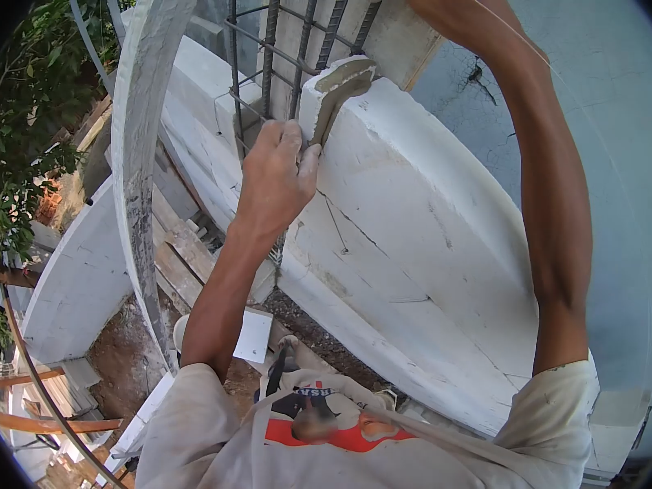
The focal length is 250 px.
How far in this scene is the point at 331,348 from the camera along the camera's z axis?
3.057 meters

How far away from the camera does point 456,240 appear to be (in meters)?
0.266

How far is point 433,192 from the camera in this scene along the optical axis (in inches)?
9.45

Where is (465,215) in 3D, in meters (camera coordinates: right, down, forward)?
(0.146, -0.030, 0.234)

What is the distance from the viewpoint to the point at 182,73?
444 millimetres

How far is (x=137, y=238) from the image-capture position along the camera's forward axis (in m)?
0.237

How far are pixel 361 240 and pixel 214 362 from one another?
1.027 ft

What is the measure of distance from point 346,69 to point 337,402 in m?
0.427

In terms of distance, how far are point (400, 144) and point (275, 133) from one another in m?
0.140

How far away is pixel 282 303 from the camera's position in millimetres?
3076

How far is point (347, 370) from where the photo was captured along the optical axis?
292.7 cm

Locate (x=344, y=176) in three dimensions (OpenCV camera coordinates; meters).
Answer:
(0.025, -0.094, 0.339)

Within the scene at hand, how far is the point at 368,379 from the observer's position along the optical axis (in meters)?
2.992

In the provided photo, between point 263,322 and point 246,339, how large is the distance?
5.39 inches

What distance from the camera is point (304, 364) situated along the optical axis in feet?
4.364

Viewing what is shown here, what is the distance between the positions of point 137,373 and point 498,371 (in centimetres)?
424.4

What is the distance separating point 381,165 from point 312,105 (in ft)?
0.330

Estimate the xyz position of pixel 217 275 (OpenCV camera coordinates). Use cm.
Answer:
(-13.0, 3.7, 27.9)
